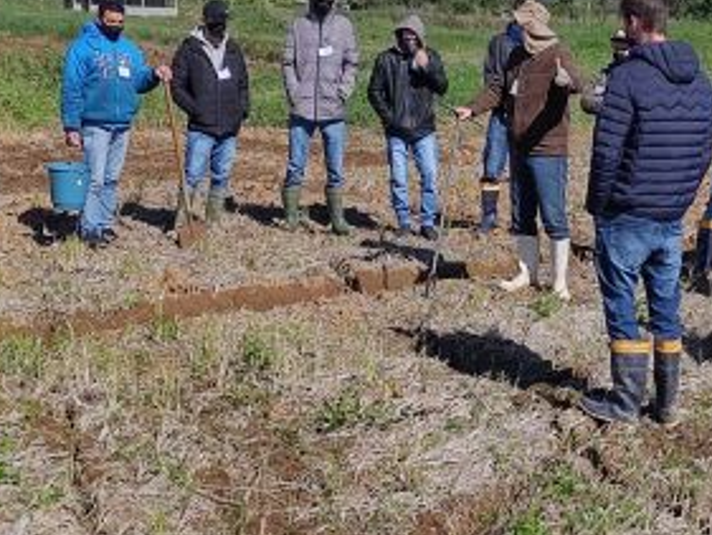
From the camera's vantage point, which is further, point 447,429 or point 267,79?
point 267,79

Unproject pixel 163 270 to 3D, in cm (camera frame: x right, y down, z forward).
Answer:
(-132, 1, 868)

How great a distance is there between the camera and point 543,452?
5.63 m

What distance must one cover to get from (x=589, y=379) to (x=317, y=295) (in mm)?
2405

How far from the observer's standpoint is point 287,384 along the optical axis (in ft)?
21.3

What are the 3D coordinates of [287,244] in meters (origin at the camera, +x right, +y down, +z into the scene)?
(-0.53, -0.18, 9.72)

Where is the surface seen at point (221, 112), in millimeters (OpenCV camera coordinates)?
(-1029, -1196, 9587)

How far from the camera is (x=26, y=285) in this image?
27.4 ft

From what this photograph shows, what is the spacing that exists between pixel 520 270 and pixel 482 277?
294 mm

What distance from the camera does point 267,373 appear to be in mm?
6649

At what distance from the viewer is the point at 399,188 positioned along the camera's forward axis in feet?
32.9

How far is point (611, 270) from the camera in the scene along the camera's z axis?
18.8ft

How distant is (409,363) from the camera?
683 cm

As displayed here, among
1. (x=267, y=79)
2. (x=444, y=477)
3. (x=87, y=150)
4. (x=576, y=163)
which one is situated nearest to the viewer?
(x=444, y=477)

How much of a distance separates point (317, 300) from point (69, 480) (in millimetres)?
3199

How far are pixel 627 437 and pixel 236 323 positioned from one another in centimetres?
278

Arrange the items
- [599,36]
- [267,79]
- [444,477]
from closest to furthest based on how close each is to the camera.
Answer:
1. [444,477]
2. [267,79]
3. [599,36]

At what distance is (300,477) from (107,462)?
84cm

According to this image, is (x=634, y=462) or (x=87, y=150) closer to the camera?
(x=634, y=462)

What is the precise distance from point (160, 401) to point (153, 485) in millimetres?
989

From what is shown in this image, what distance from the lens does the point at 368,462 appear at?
217 inches

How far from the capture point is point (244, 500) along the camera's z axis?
5162 millimetres

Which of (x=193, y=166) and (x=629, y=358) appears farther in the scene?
(x=193, y=166)
